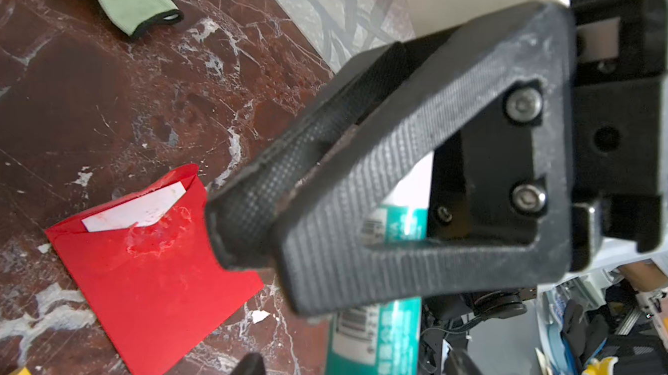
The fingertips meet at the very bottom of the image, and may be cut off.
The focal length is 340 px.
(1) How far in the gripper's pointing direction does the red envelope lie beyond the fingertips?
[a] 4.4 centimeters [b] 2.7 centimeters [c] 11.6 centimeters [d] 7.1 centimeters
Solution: [c] 11.6 centimeters
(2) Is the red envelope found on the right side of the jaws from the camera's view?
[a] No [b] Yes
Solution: [a] No
